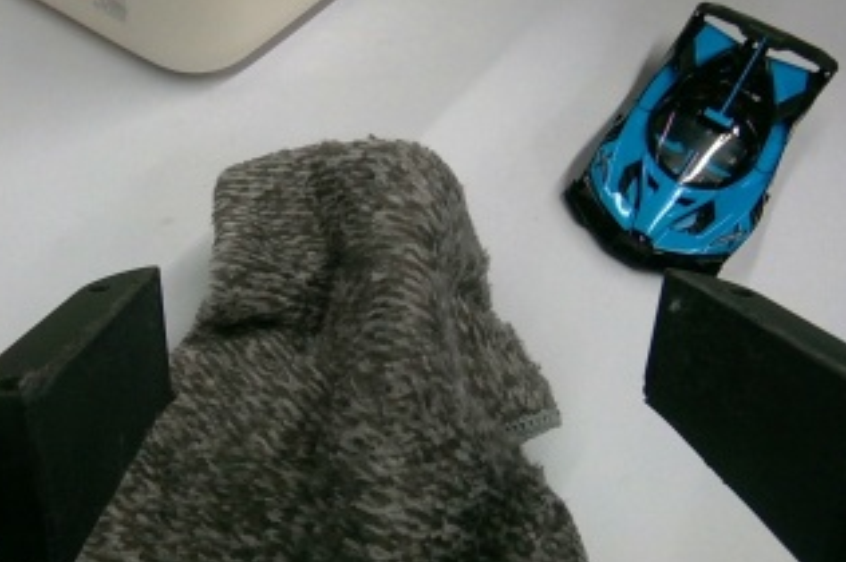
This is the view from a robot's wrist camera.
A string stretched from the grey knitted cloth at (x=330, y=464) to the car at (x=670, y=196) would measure 7.2 inches.
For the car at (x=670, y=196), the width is 2.4 inches.
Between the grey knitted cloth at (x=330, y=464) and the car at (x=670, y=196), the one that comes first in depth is the grey knitted cloth.
